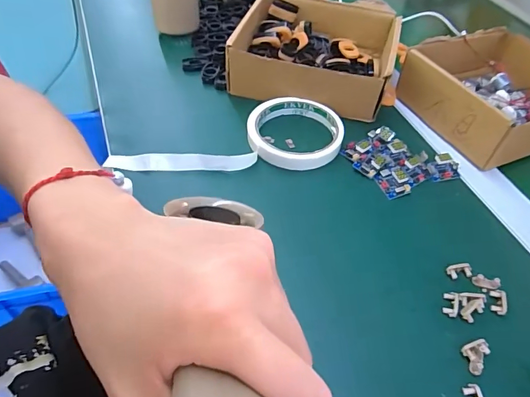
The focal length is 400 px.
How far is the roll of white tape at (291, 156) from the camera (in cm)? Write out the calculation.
Endpoints: (247, 133), (344, 133)
Real size ~ 9.5 cm
Apparent size = 344 - 247 = 97 px
Depth = focal length * real size / apparent size = 400 * 9.5 / 97 = 39.2 cm
